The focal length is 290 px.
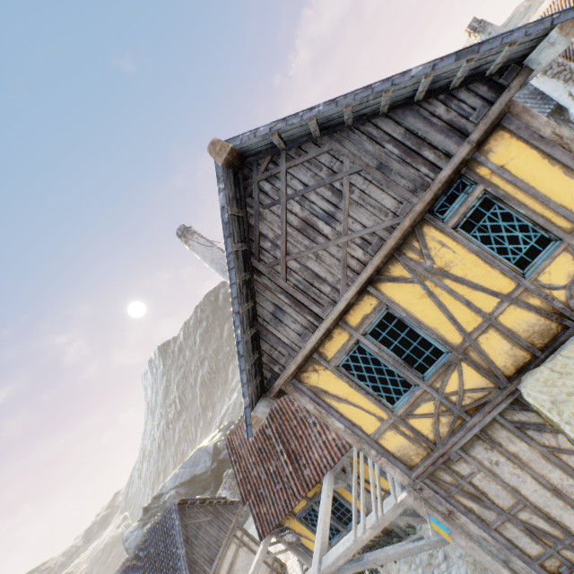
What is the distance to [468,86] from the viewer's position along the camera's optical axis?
3.95 meters

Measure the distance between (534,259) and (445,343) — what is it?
5.83ft

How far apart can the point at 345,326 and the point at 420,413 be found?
2.00 meters

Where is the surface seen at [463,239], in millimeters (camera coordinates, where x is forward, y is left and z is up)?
(4445, -2730, 743)

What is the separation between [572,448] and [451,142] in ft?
17.0

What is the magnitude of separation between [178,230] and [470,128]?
9.88 m

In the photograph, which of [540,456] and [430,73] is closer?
[430,73]

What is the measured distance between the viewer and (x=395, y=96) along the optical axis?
388cm

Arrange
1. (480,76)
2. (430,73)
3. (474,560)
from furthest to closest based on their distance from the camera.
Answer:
(474,560), (480,76), (430,73)

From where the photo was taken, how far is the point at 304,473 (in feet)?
30.2

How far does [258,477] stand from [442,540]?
6.74m

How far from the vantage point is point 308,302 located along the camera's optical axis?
4.90 metres

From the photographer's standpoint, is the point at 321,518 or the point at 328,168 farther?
the point at 321,518

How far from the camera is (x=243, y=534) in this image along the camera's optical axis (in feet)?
43.4

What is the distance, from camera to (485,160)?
13.9ft

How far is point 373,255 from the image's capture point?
15.0 ft

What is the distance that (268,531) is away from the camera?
941 centimetres

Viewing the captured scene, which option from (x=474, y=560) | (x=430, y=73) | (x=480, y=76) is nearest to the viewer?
(x=430, y=73)

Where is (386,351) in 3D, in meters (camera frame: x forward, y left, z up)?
(5.01, -1.73, -1.12)

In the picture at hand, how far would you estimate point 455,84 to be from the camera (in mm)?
3865

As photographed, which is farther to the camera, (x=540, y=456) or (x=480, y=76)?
(x=540, y=456)

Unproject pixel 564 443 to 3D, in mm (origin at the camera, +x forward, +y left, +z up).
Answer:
(4617, -4466, -2518)

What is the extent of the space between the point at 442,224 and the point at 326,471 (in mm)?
7784
